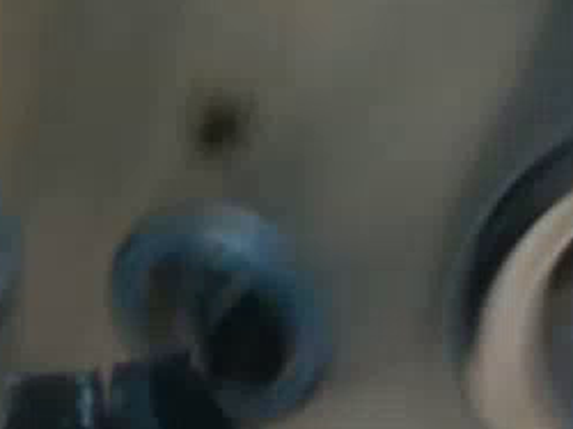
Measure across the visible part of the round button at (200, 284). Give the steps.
True span ~ 2.0 cm
Endpoints: (129, 236), (325, 369)
Apparent span = sqrt((325 - 129)**2 + (369 - 236)**2) = 237 px
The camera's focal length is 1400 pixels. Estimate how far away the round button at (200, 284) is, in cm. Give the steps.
Depth = focal length * true span / apparent span = 1400 * 2.0 / 237 = 11.8 cm
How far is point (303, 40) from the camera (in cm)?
10.1
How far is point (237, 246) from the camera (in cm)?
11.5
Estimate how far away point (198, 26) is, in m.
0.104
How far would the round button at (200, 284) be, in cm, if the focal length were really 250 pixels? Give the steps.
Depth = focal length * true span / apparent span = 250 * 2.0 / 237 = 2.1 cm
